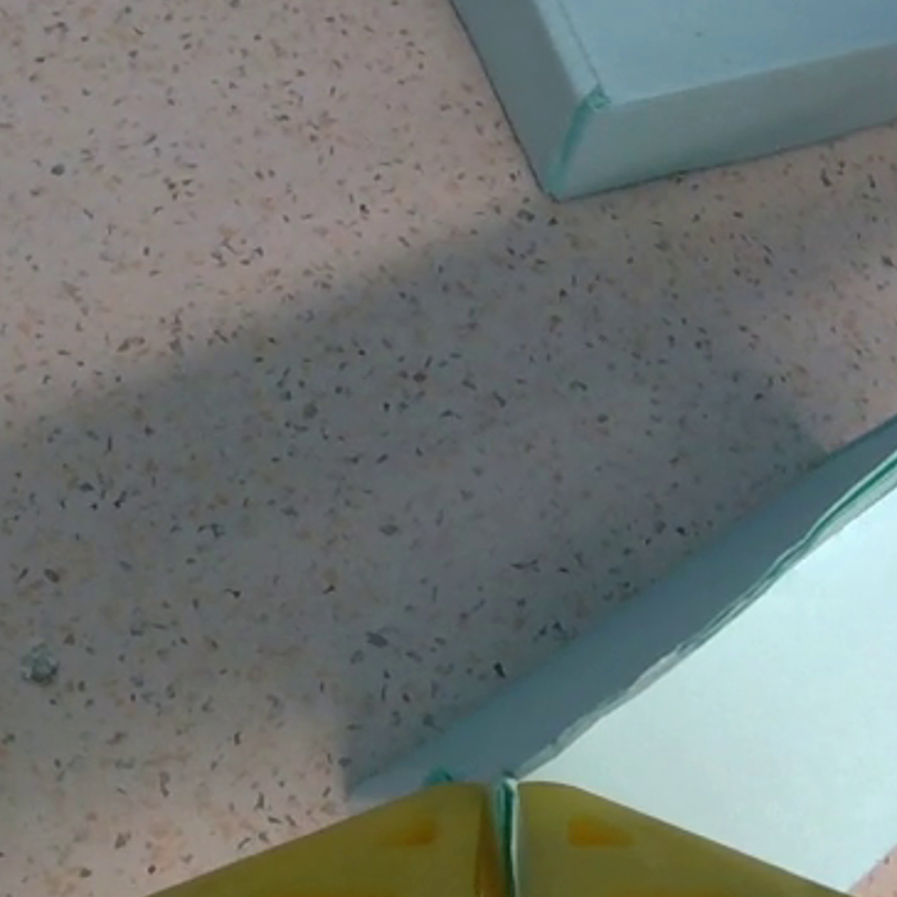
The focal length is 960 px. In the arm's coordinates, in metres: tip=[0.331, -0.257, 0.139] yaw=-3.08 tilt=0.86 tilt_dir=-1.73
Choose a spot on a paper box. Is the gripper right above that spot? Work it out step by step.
Paper box: at (656, 30)
Spot straight below the gripper: (367, 833)
Error right in the image ~ 0.059 m
Error up in the image ~ 0.191 m
Image right, in the arm's axes = (cos(yaw), sin(yaw)) = (cos(-3.08), sin(-3.08)) = (-0.998, -0.062)
Image up, in the arm's axes = (-sin(yaw), cos(yaw)) = (0.062, -0.998)
Move = error right * image right + error up * image up = 0.059 * (-0.998, -0.062) + 0.191 * (0.062, -0.998) = (-0.047, -0.194) m
New position = tip + move = (0.331, -0.257) + (-0.047, -0.194) = (0.284, -0.451) m
Length of the move = sqrt((-0.047)**2 + (-0.194)**2) = 0.200 m
Lined up (within 0.02 m)? 0.200 >= 0.02, so no
